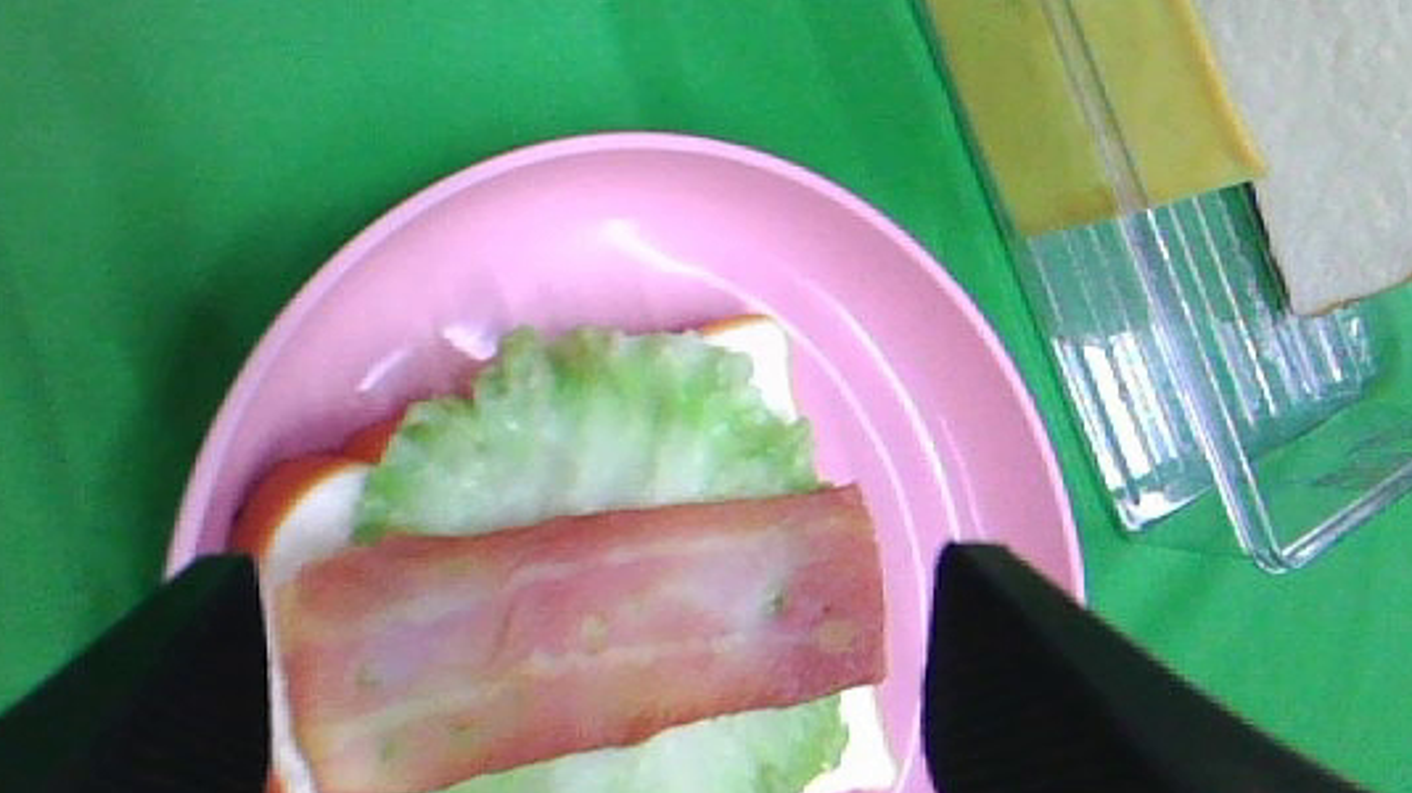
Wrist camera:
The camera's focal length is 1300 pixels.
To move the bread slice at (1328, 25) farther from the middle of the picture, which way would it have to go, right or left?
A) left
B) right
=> B) right
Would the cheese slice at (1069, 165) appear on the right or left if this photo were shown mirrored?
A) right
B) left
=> B) left
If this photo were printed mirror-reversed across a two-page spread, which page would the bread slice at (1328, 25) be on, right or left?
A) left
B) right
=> A) left
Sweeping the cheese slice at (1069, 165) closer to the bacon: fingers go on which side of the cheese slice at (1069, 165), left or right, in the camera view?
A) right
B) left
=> A) right
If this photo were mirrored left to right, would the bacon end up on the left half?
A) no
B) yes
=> A) no
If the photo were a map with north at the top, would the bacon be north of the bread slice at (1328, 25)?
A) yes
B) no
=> B) no
